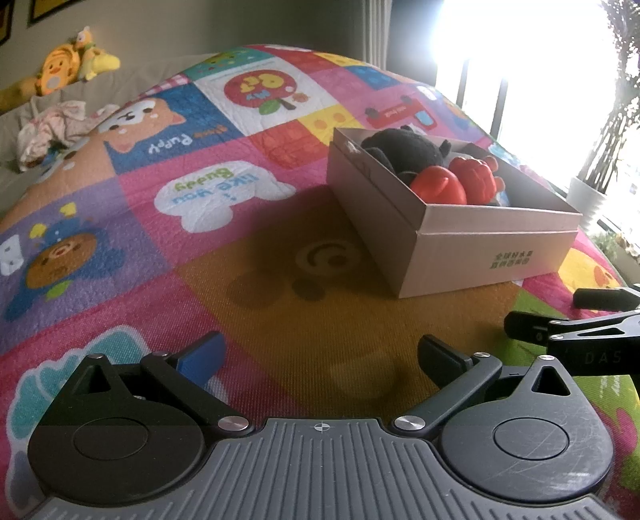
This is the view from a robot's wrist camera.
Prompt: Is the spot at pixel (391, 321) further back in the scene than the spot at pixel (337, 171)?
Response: Nope.

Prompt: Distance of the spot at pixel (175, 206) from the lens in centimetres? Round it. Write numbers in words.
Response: Twenty-seven centimetres.

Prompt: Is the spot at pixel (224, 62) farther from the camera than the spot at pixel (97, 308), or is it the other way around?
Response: The spot at pixel (224, 62).

